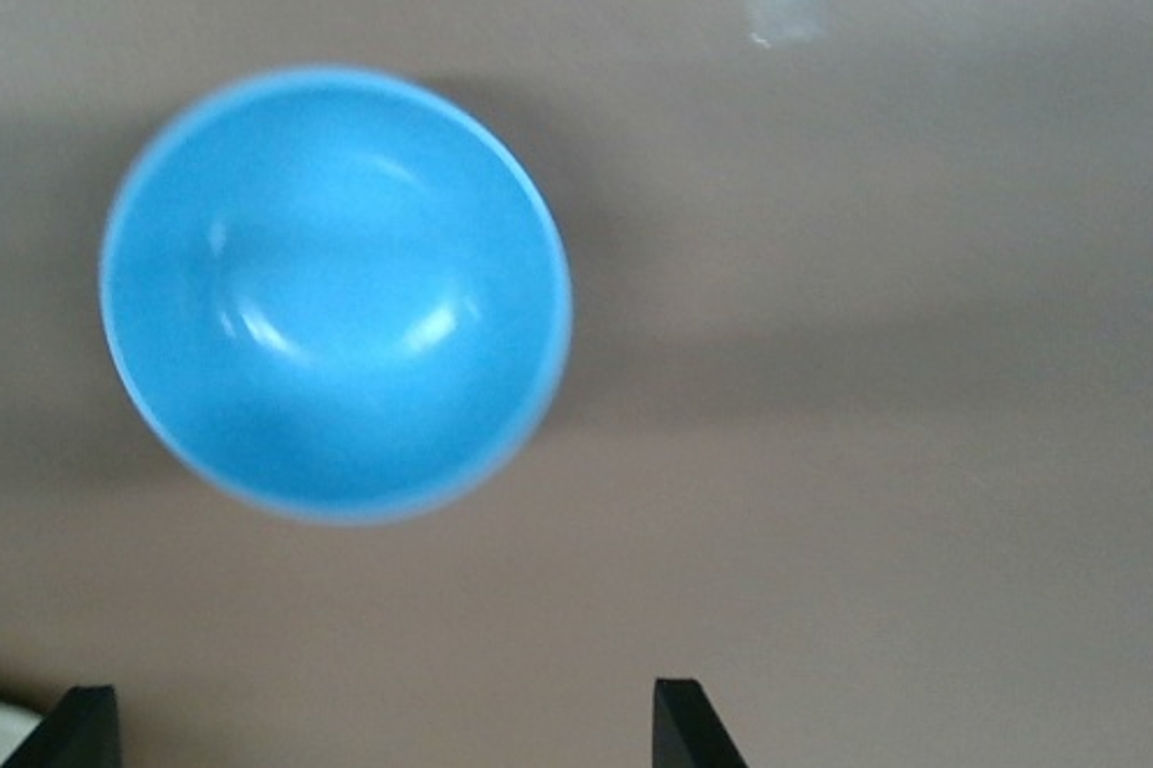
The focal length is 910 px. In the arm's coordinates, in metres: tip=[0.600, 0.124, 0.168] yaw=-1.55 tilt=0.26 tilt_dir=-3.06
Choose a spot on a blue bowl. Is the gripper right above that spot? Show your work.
Blue bowl: pixel (334, 278)
Spot straight below the gripper: (408, 390)
Offset right in the picture ~ -0.023 m
Offset up in the picture ~ 0.036 m
Picture right, in the arm's axes = (cos(yaw), sin(yaw)) = (cos(-1.55), sin(-1.55)) = (0.021, -1.000)
Picture up, in the arm's axes = (-sin(yaw), cos(yaw)) = (1.000, 0.021)
Move = offset right * picture right + offset up * picture up = -0.023 * (0.021, -1.000) + 0.036 * (1.000, 0.021) = (0.036, 0.024) m
New position = tip + move = (0.600, 0.124) + (0.036, 0.024) = (0.636, 0.148) m
Distance to move = sqrt(0.036**2 + 0.024**2) = 0.043 m
Lined up (within 0.02 m)? 0.043 >= 0.02, so no
